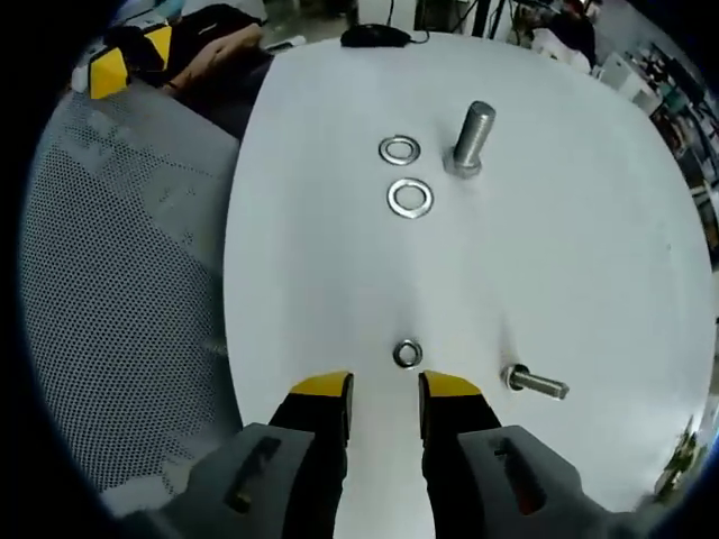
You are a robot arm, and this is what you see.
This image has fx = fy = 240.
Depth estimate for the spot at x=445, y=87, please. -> 217 millimeters.
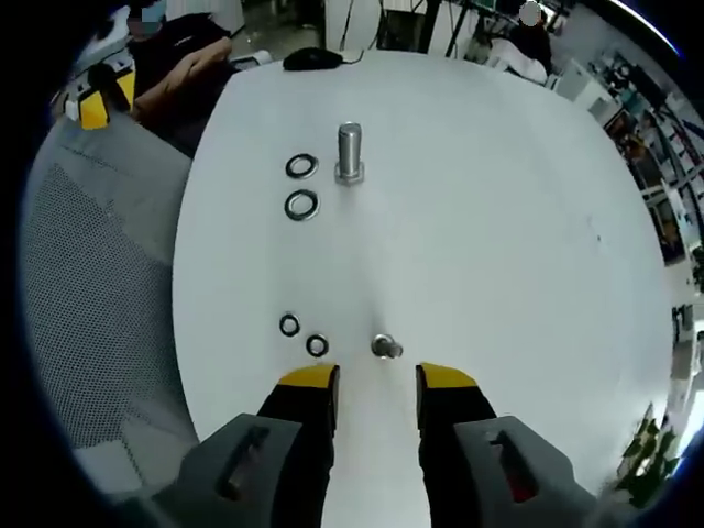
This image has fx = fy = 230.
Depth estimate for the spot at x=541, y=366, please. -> 185 millimeters.
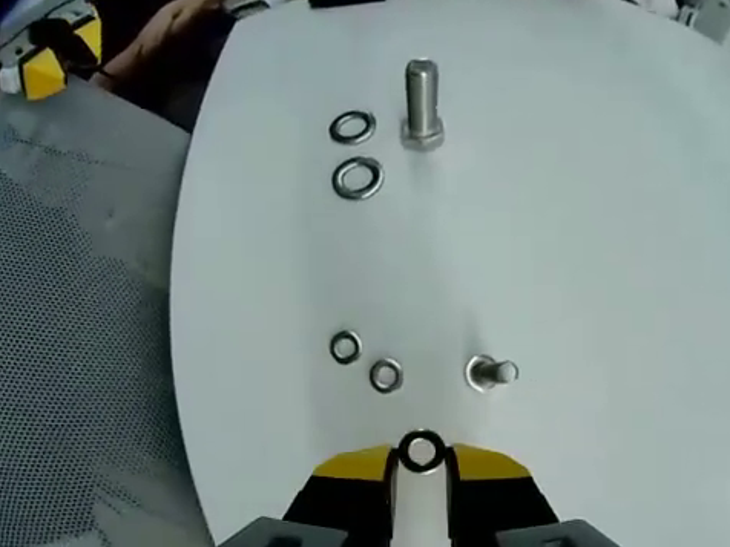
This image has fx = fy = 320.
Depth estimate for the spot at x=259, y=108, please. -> 272 millimeters.
